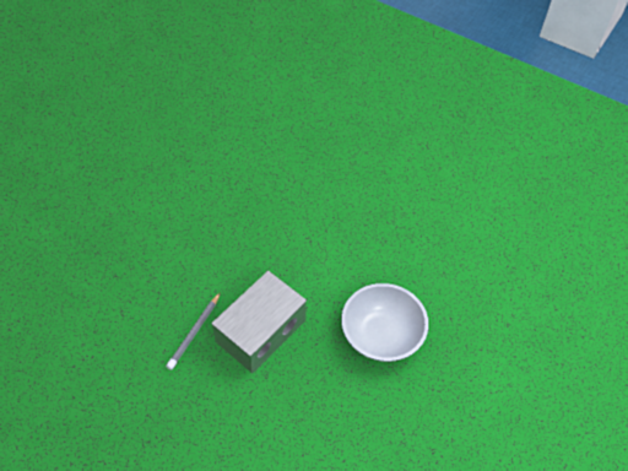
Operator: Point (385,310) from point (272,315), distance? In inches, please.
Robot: approximately 5.0 in
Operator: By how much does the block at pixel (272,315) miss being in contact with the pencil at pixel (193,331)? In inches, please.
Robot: approximately 0.9 in
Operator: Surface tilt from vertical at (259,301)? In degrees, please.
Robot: approximately 90°
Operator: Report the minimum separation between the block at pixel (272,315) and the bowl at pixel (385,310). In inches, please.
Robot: approximately 1.5 in
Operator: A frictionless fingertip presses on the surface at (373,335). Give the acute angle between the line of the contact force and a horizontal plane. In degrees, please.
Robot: approximately 90°
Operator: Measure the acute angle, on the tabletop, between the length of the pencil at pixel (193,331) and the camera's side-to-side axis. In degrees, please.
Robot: approximately 63°
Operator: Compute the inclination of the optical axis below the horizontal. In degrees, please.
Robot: approximately 55°
